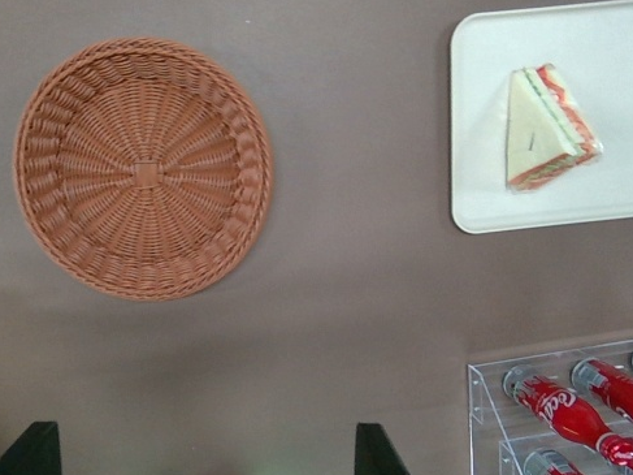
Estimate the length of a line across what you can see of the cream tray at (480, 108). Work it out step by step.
Real size ≈ 26.7 cm
Edges: (555, 7), (555, 224)
Size in pixels = 224 - 7 = 217 px
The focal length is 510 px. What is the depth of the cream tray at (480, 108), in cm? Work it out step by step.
Distance from the camera = focal length × real size / size in pixels = 510 × 26.7 / 217 = 62.8 cm
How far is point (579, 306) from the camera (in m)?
0.696
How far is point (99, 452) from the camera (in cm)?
70.5
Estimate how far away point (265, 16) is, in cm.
59.0
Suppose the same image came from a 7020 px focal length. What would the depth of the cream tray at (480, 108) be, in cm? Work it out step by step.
Distance from the camera = focal length × real size / size in pixels = 7020 × 26.7 / 217 = 863.8 cm
